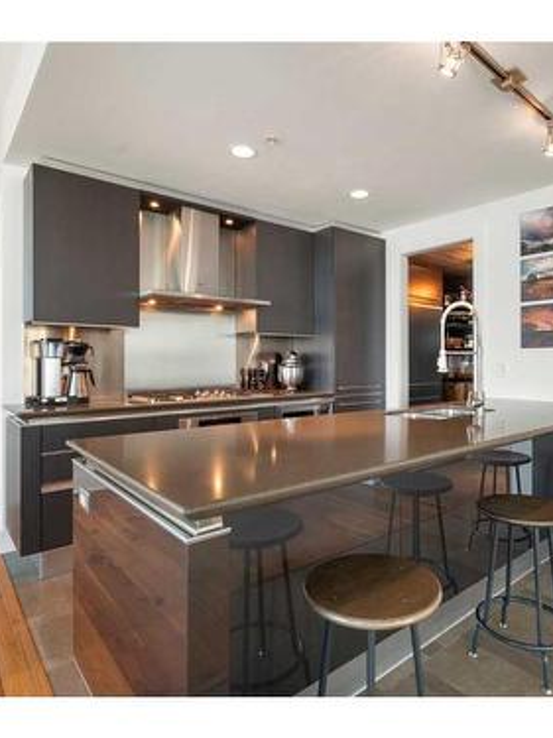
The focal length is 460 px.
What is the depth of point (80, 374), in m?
2.947
